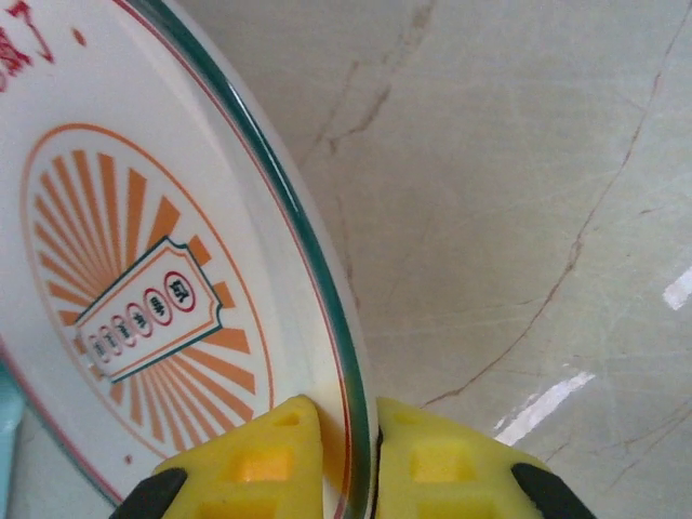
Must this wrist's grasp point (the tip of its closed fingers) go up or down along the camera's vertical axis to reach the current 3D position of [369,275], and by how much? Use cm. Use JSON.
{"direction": "up", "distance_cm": 3.1}

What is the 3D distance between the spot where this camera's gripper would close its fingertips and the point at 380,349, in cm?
2.5

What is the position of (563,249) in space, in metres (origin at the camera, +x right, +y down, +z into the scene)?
(0.048, -0.003, 0.090)

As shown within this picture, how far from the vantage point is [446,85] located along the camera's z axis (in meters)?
0.090

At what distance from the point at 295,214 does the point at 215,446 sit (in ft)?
0.138

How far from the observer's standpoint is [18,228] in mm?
142

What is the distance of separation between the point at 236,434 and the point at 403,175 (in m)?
0.065

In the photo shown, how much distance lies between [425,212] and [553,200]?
27 millimetres

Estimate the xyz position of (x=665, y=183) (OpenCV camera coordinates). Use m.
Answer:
(0.062, -0.015, 0.080)

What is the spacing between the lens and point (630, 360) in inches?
3.58

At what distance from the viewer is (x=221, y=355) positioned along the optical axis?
0.115m

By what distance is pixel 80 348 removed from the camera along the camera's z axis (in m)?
0.151

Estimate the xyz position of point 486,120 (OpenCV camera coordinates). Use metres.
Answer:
(0.031, -0.030, 0.089)

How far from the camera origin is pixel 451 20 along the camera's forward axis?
0.086 metres

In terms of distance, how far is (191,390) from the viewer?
4.99 inches

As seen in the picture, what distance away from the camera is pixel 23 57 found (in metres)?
0.110

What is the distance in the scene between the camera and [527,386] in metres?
0.100

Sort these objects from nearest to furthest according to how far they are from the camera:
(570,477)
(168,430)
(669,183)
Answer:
(669,183)
(570,477)
(168,430)

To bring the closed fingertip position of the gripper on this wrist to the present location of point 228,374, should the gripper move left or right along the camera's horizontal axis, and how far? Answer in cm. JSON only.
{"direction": "left", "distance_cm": 3.2}

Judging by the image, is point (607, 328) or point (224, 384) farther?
point (224, 384)

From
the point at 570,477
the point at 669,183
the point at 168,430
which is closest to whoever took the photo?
the point at 669,183

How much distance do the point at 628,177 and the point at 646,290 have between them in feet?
0.078

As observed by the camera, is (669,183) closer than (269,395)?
Yes

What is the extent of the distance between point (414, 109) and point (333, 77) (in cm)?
2.1

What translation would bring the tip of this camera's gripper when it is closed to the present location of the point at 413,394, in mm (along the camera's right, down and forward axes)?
(18, 0, 20)

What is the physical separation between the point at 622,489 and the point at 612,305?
0.046 metres

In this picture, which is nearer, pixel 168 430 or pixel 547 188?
pixel 547 188
